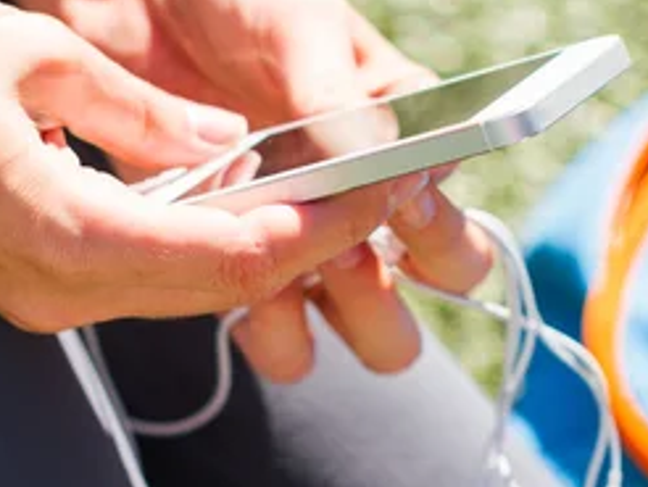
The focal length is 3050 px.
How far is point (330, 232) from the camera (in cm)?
64.7
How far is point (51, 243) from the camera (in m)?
0.642
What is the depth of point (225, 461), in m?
0.760
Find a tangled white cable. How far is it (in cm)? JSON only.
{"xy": [491, 485], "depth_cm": 75.7}
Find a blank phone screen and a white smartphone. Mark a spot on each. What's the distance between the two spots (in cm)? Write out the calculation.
Blank phone screen: pixel (375, 125), depth: about 68.2 cm
White smartphone: pixel (399, 130), depth: about 67.6 cm
Gap in the image plane: about 0.5 cm
Depth gap = 68.2 - 67.6 = 0.6 cm
Distance = sqrt(gap in the image plane^2 + depth gap^2) = sqrt(0.5^2 + 0.6^2) = 0.8 cm
